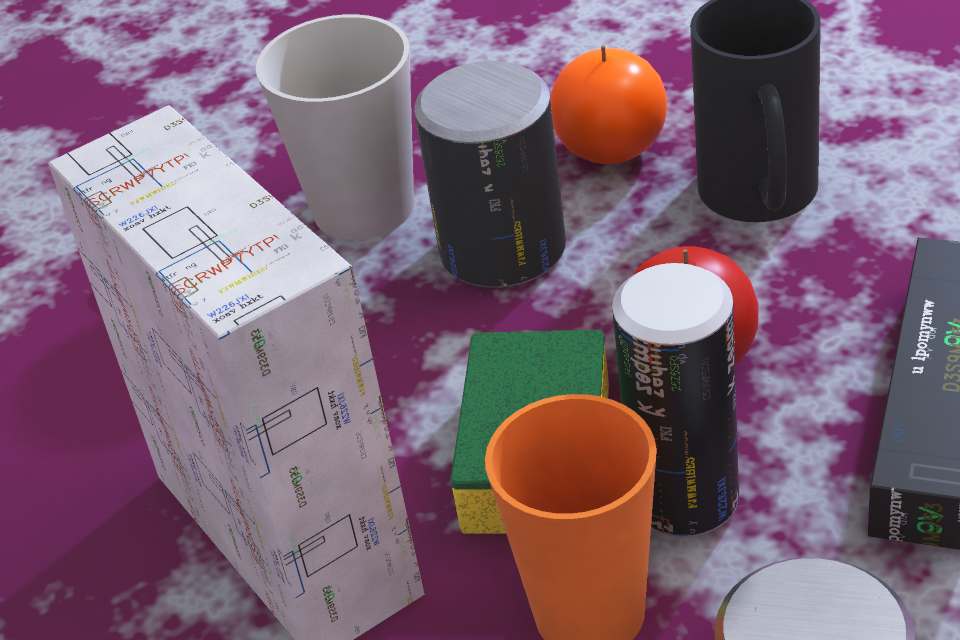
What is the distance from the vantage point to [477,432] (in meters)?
0.851

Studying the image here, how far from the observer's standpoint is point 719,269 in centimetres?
88.3

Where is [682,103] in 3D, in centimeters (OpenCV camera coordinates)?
(12.8, -13.7, 110.3)

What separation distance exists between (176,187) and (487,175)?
23.0 centimetres

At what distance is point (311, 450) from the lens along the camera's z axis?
0.732m

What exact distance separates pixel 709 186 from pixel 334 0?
369 mm

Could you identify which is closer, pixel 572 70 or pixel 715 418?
pixel 715 418

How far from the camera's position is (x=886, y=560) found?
812mm

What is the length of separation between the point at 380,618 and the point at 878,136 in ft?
1.473

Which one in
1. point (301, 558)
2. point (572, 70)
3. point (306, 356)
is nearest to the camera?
point (306, 356)

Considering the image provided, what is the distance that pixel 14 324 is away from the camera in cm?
101.8

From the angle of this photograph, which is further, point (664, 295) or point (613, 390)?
point (613, 390)

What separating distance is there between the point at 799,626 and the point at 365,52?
17.85 inches

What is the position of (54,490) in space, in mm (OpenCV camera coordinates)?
(-223, 89, 912)

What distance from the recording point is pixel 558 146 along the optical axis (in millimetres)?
1084

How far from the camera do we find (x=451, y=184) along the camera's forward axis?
3.094 feet

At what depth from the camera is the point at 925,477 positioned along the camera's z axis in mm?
799
